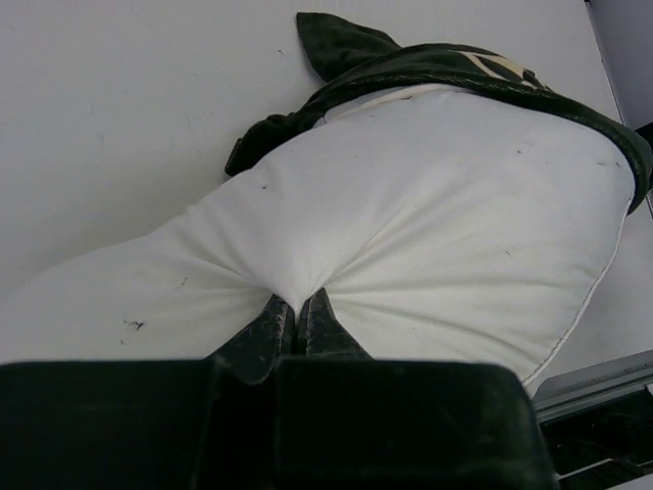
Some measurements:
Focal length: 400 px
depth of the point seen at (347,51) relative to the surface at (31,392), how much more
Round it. 52 centimeters.
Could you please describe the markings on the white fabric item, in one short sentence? It has a few small dark specks and smudges scattered over it.
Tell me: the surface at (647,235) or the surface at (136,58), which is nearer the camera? The surface at (136,58).
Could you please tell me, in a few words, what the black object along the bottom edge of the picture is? The robot's gripper
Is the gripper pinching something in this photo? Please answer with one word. Yes
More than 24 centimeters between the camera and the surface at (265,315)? Nope.
